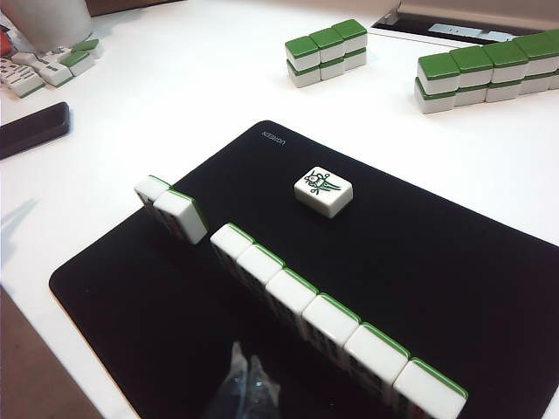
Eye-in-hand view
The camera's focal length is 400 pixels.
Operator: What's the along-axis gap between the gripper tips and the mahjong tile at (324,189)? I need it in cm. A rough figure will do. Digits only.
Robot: 24
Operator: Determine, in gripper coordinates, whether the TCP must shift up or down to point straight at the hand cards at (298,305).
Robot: down
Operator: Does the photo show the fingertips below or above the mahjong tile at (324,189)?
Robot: Below
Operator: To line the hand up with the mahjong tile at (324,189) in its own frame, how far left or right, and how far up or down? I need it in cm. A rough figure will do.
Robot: 4 to the right; 9 down
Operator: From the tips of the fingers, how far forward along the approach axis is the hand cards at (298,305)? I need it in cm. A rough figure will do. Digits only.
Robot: 12
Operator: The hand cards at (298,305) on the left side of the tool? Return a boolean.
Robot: False
